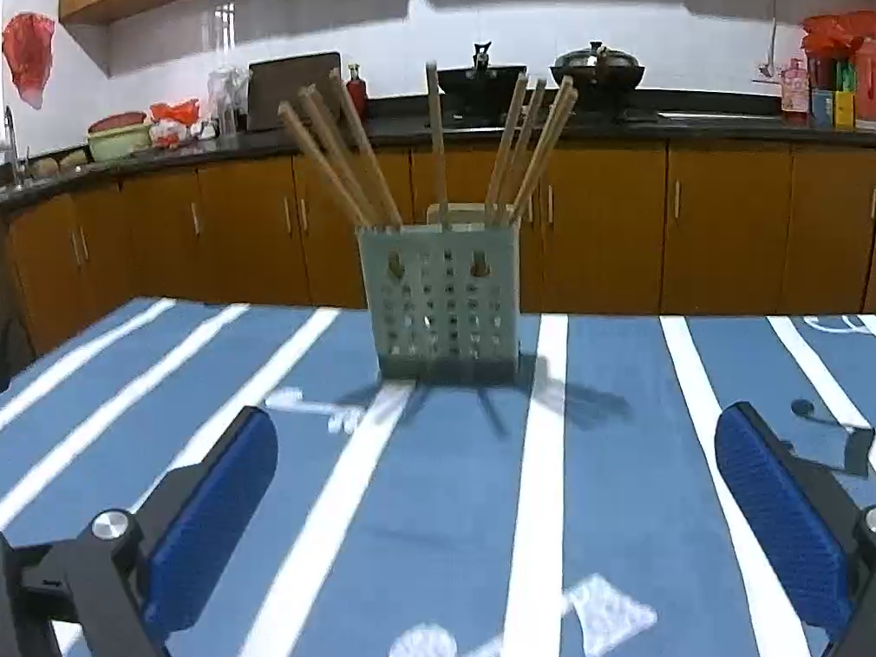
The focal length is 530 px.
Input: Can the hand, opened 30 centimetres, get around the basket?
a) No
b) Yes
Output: b)
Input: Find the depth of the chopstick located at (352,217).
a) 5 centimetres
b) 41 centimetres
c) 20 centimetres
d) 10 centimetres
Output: b)
